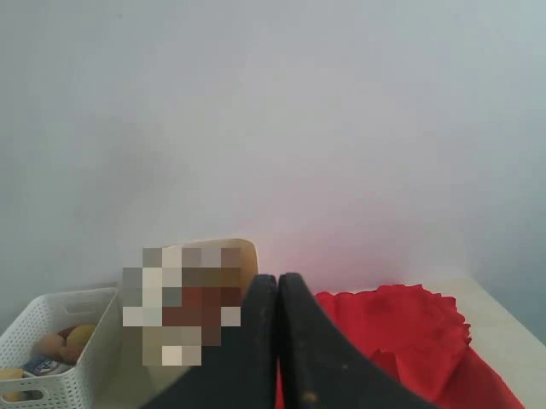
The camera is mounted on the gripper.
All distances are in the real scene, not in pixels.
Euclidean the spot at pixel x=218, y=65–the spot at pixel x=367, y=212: 36 cm
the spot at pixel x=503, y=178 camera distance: 75 cm
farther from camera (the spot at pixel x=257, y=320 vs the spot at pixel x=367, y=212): the spot at pixel x=367, y=212
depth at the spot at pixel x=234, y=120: 68 cm
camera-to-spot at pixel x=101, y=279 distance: 77 cm
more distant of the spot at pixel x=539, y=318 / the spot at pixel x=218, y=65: the spot at pixel x=539, y=318
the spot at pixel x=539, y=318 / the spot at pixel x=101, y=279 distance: 87 cm
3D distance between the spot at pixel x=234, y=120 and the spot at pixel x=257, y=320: 61 cm
